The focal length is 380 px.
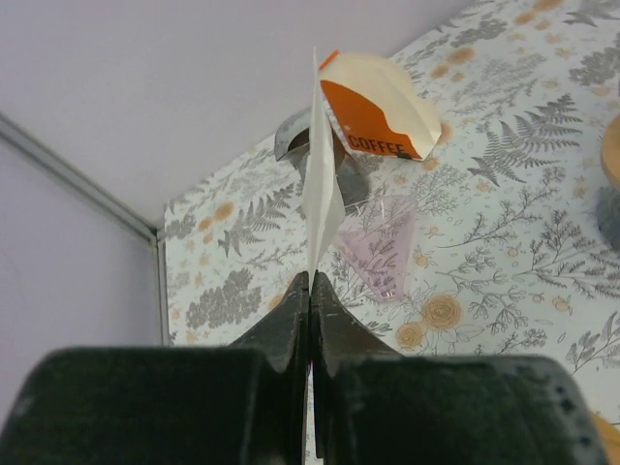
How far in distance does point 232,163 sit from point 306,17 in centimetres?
28.5

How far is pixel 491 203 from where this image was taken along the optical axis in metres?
0.43

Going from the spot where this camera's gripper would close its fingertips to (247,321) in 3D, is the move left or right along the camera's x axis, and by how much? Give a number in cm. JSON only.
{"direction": "left", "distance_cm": 8.9}

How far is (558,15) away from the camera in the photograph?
1.812 ft

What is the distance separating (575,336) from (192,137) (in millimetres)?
630

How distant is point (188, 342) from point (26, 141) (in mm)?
402

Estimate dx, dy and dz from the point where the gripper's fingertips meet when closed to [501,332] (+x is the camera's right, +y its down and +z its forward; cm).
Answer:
(17.6, 7.4, 20.5)

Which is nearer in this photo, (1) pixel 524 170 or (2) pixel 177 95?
(1) pixel 524 170

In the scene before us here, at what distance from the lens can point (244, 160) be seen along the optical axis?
71.9cm

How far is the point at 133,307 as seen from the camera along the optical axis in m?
0.62

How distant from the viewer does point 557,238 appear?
0.38m

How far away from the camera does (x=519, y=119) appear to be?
48.0 centimetres

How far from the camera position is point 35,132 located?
58.9cm

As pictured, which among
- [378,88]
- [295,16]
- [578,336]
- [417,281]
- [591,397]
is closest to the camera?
[591,397]

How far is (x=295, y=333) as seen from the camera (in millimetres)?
88

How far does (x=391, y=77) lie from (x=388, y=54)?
24.1cm

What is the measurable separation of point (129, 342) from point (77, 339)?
0.09 metres

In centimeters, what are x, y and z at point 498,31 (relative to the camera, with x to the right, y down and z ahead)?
(28.8, -31.9, 59.3)

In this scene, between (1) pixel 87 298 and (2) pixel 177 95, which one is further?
(2) pixel 177 95

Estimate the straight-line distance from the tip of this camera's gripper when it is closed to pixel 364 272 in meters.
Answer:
0.32

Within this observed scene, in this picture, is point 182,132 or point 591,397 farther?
point 182,132

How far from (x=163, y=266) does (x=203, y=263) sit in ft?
0.40

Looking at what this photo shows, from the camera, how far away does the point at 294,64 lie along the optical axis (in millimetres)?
655

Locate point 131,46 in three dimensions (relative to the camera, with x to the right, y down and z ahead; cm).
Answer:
(-27.5, -27.8, 55.9)

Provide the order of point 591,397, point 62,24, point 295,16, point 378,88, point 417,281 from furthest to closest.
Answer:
point 295,16
point 62,24
point 378,88
point 417,281
point 591,397

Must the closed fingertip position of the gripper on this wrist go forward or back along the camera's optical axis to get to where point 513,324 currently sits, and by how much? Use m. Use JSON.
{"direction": "forward", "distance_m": 0.204}

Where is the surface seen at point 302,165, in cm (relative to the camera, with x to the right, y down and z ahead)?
(-1.6, -8.5, 47.2)
